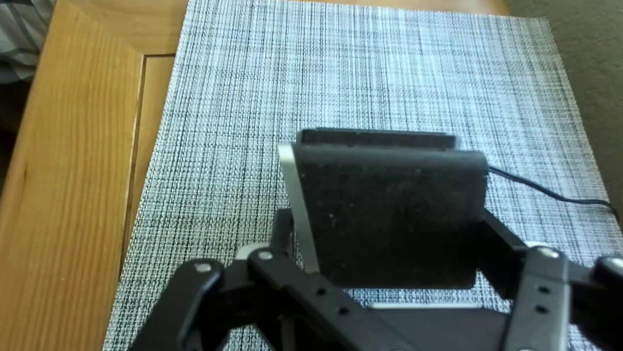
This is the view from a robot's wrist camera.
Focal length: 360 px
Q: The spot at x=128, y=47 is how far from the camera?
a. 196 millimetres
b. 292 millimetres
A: b
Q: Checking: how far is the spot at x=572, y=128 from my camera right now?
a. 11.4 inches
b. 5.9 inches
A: a
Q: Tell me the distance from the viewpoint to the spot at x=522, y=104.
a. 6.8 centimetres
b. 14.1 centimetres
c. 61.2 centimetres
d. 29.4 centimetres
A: d
